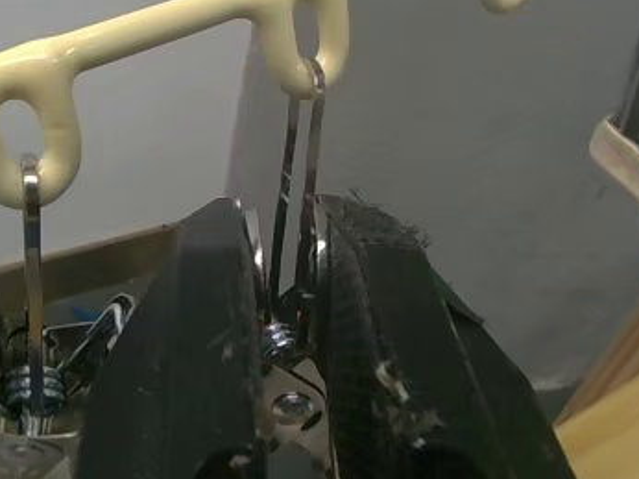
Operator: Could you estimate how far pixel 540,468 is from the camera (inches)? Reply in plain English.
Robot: The camera is separated from pixel 540,468 by 2.6 in.
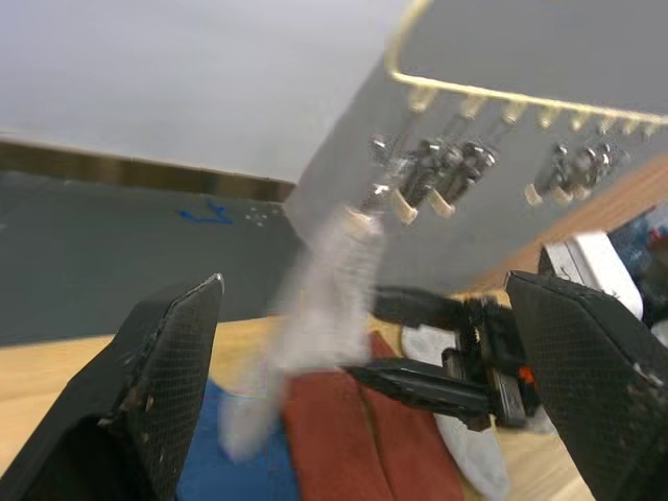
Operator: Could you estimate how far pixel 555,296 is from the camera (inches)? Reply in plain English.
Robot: The camera is separated from pixel 555,296 by 3.3 in.
